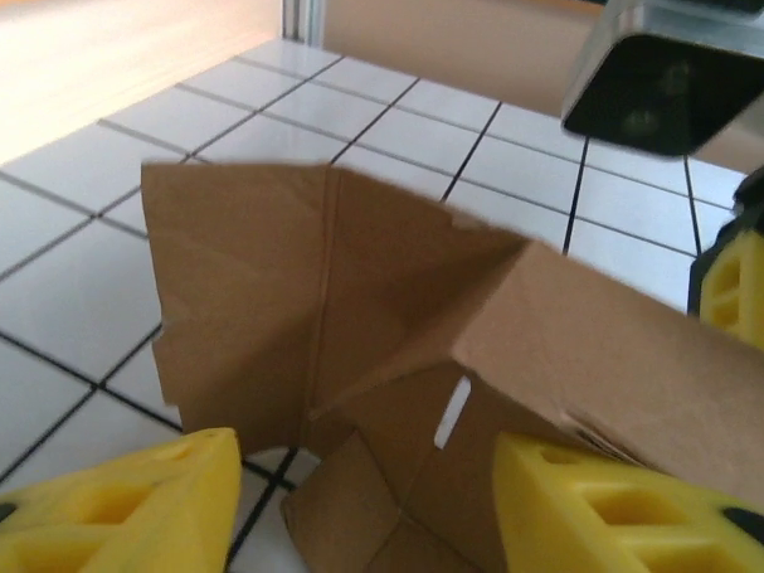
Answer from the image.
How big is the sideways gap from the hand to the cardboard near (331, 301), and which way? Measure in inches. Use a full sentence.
Measured sideways from the fingers, the position of the cardboard near (331, 301) is 0.4 in to the left.

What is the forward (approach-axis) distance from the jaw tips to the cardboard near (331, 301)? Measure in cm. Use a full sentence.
The along-axis distance from the fingertips to the cardboard near (331, 301) works out to 7.0 cm.

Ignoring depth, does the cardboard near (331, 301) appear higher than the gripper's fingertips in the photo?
Yes.

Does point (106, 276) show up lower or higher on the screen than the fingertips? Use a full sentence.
Point (106, 276) is higher in the photo.

